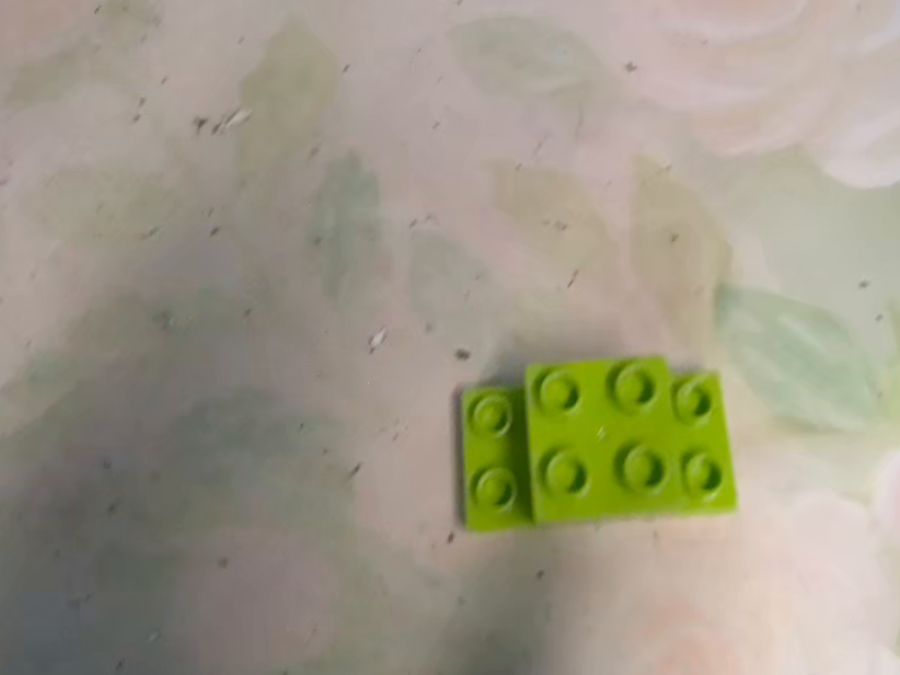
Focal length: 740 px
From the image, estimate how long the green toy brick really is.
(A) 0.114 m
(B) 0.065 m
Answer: B
